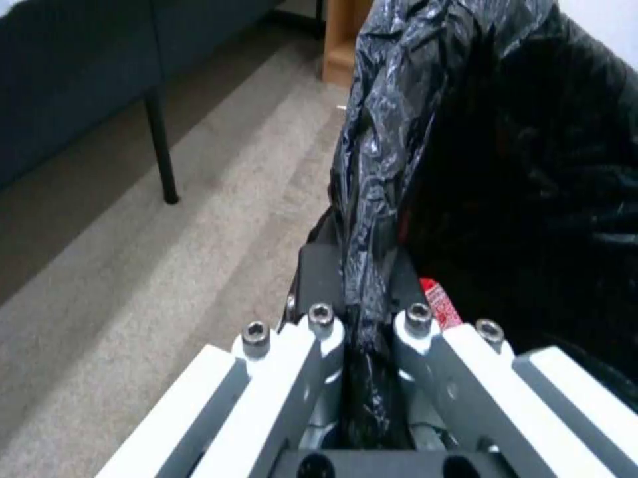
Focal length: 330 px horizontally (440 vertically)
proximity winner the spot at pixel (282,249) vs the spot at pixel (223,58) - the spot at pixel (282,249)
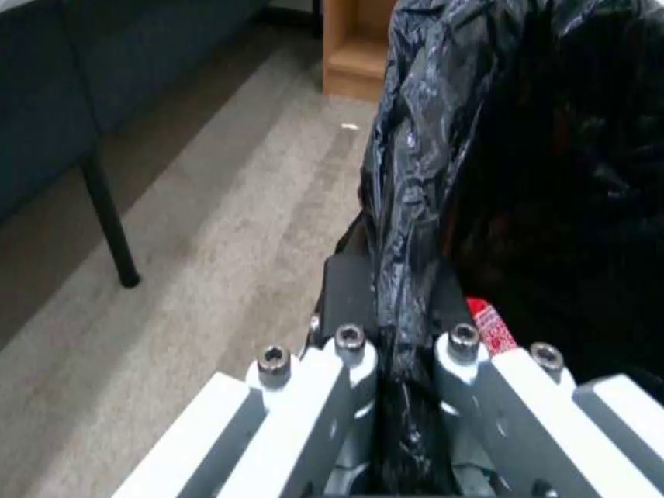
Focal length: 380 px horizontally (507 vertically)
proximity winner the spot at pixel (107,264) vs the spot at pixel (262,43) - the spot at pixel (107,264)
